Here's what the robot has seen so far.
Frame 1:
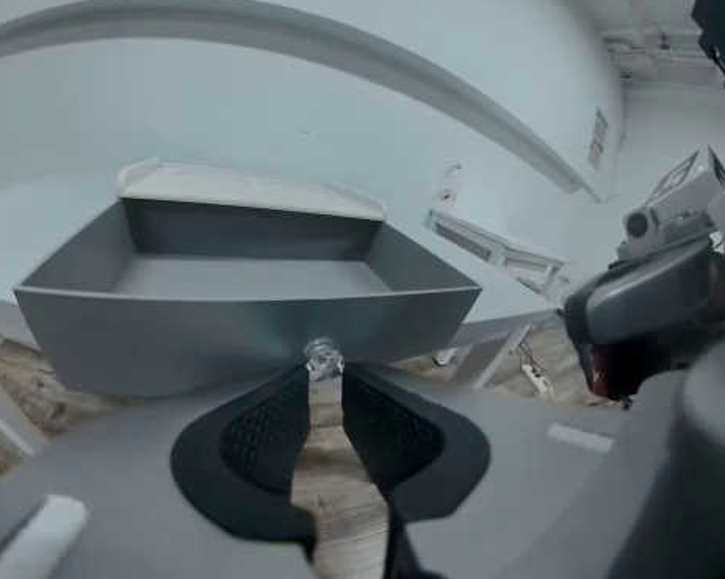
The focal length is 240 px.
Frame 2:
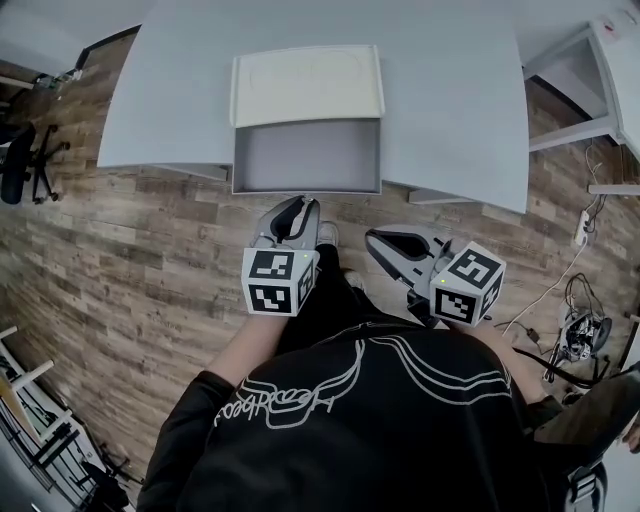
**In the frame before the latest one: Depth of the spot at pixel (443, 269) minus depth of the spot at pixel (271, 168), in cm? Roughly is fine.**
-76

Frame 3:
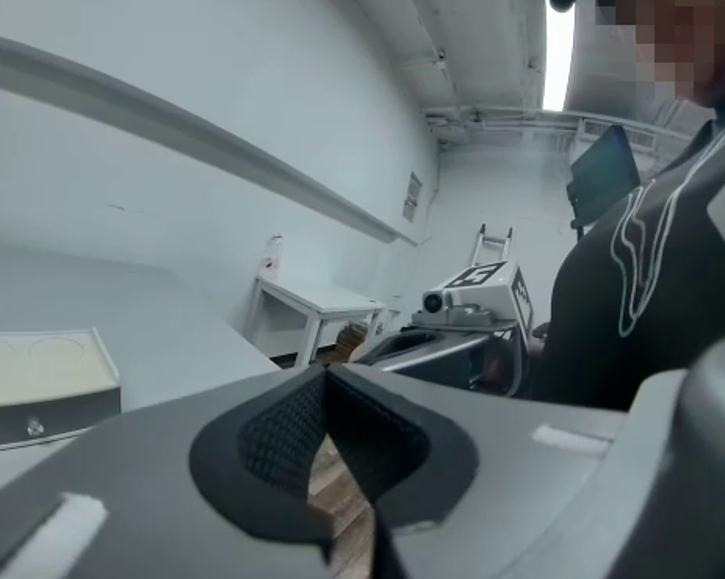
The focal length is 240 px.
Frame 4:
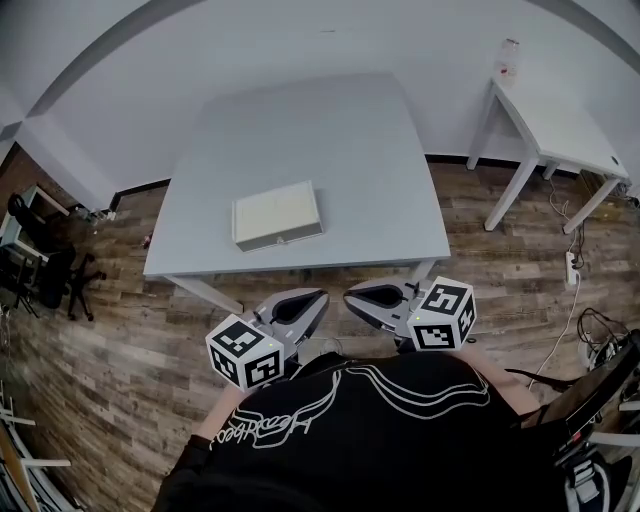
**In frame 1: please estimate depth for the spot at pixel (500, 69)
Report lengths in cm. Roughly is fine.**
89

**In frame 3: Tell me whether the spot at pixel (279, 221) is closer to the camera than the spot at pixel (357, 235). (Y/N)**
Y

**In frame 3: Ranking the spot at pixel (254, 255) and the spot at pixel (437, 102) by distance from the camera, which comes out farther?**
spot at pixel (437, 102)

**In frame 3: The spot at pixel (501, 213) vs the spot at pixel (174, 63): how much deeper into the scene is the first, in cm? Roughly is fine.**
224

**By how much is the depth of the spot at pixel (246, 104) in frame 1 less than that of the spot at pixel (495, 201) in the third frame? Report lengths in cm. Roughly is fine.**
202

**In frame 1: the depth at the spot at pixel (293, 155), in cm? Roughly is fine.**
94

